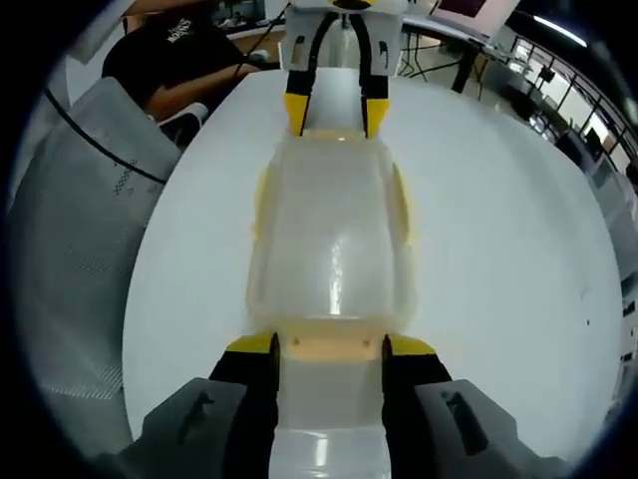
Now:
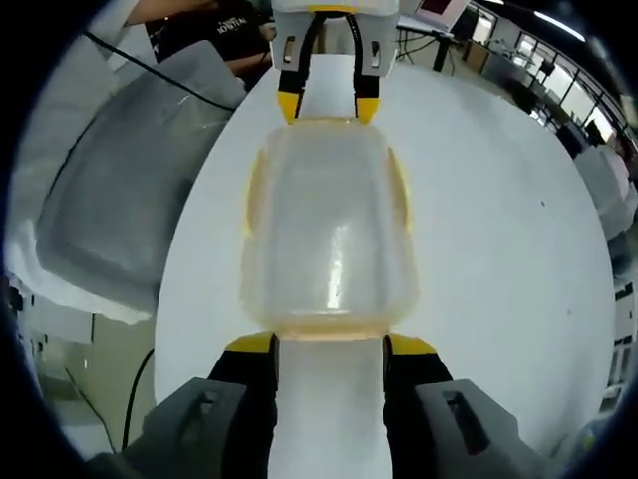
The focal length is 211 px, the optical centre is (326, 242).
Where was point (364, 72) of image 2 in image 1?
moved
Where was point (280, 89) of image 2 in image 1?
moved
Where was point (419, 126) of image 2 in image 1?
[483, 252]
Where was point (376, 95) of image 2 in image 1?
moved
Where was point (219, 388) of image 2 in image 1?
on the gripper
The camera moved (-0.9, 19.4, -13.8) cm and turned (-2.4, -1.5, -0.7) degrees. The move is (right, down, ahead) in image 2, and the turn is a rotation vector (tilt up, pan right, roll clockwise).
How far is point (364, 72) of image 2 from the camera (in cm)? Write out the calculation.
Match in image 1: it moved, so can't triangulate
Depth ≈ 13.0 cm
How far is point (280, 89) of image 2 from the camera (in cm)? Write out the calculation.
Match in image 1: it moved, so can't triangulate
Depth ≈ 15.0 cm
